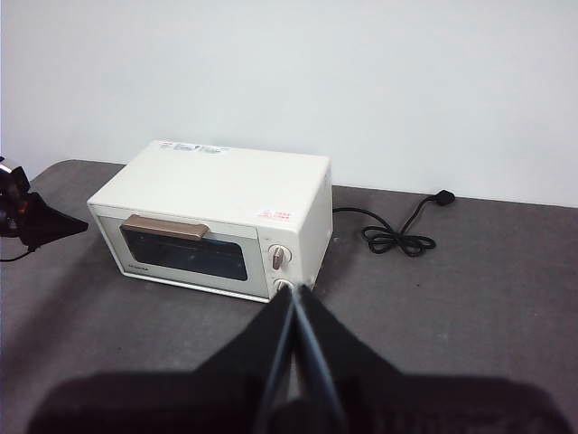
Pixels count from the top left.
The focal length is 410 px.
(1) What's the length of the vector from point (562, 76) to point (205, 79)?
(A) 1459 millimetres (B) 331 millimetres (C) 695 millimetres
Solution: C
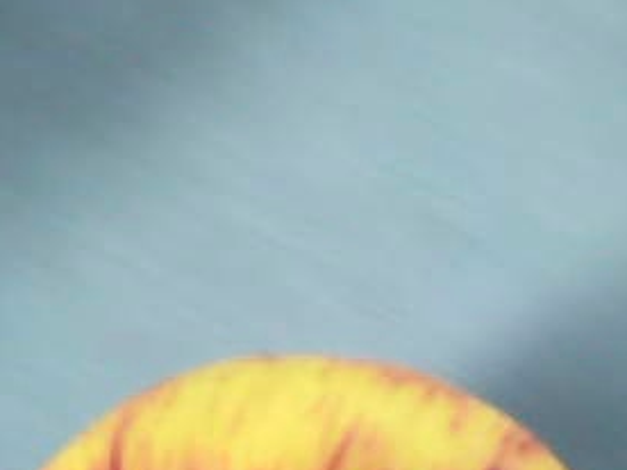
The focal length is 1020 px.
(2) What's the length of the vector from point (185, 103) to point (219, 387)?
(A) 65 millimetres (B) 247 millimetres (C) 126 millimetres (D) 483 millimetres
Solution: B
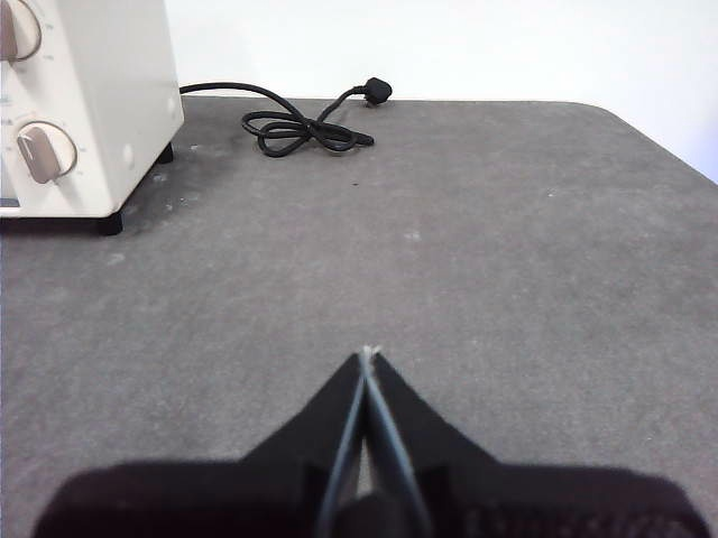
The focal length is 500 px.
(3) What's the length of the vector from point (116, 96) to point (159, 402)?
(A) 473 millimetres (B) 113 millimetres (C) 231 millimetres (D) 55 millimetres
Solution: C
